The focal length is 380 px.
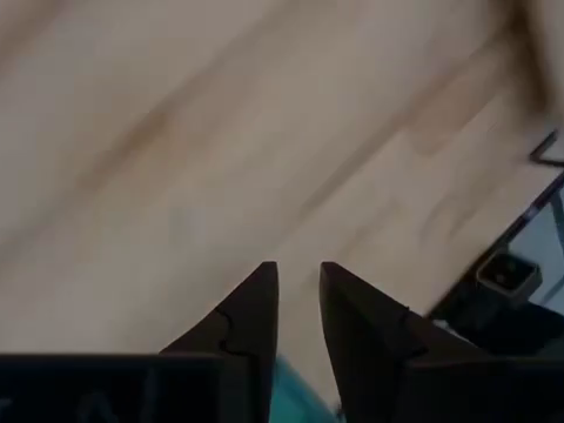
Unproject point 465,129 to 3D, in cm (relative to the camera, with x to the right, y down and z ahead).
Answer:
(17.4, -7.7, 36.8)

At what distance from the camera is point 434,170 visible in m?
0.364

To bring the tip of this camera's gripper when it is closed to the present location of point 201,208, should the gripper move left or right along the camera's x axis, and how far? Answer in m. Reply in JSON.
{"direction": "left", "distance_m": 0.062}

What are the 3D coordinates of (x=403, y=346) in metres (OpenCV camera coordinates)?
(0.020, 0.022, 0.062)

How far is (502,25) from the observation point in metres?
0.349

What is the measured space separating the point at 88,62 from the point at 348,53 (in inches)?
7.05

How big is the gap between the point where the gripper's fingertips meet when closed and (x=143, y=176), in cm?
17.0

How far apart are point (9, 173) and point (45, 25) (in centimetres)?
8.4

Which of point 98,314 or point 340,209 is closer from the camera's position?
point 98,314

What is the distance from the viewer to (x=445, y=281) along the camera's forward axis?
0.424m

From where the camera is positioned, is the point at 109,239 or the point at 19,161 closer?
the point at 19,161

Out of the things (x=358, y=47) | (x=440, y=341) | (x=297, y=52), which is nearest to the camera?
(x=440, y=341)

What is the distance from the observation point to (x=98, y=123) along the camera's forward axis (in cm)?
22.4

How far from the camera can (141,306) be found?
268 mm

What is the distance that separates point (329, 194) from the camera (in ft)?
1.038

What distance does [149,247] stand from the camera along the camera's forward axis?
10.19 inches

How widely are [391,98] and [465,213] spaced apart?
164 millimetres

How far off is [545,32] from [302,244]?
262mm

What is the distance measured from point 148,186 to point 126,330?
108mm

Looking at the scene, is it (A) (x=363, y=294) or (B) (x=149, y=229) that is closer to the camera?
(A) (x=363, y=294)

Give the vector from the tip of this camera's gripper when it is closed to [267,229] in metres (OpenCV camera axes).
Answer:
(-0.017, -0.006, 0.189)

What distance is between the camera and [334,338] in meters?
0.091

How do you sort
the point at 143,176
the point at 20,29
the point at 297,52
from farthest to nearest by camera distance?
the point at 297,52
the point at 143,176
the point at 20,29

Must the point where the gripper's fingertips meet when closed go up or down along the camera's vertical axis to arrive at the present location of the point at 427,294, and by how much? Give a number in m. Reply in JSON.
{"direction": "down", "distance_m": 0.069}

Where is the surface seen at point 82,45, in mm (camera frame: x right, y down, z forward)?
(-113, -94, 209)

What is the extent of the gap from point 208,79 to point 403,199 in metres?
0.208

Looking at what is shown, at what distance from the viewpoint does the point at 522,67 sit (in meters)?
0.377
